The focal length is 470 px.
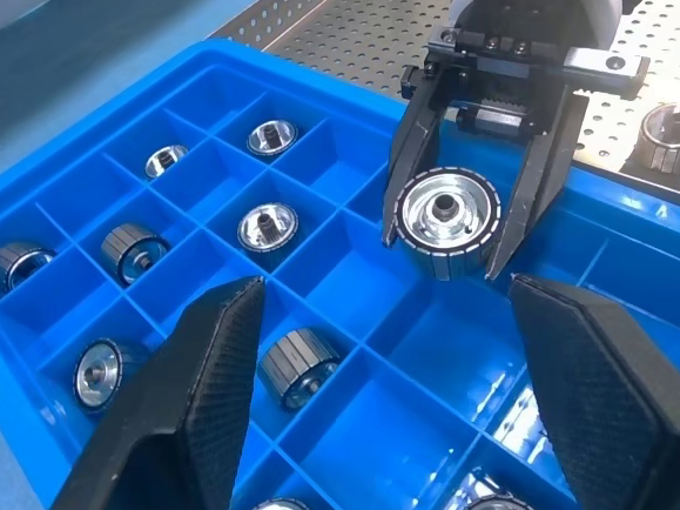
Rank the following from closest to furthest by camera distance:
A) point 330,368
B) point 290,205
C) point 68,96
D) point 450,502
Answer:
point 450,502, point 330,368, point 290,205, point 68,96

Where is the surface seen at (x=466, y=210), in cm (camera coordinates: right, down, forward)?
(4.5, -1.5, 16.3)

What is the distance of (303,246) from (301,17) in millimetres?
330

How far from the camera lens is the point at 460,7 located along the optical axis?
18.4 cm

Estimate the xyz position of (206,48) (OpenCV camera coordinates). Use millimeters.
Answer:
(-95, -146, 322)

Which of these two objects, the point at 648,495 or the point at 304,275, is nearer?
the point at 648,495

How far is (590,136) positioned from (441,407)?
0.231 meters

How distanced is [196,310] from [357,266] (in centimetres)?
17.3

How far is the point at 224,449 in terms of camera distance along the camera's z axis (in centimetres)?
7.4

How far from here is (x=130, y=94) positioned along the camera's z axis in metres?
0.302

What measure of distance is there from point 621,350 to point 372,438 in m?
0.147

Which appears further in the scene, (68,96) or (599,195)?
(68,96)

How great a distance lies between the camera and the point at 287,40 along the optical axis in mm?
443

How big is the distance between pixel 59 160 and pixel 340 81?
18.1cm

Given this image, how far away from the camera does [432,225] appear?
0.164m

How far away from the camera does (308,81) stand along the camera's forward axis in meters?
0.278

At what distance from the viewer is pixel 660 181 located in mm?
271

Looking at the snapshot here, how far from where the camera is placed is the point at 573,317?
0.076 metres

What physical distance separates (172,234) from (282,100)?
0.112 metres

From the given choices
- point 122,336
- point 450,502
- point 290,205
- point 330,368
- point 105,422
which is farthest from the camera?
point 290,205

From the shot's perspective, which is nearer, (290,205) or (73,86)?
(290,205)

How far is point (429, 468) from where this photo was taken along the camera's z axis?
188mm

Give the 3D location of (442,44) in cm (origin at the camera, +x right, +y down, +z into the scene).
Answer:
(3.9, -8.1, 17.5)
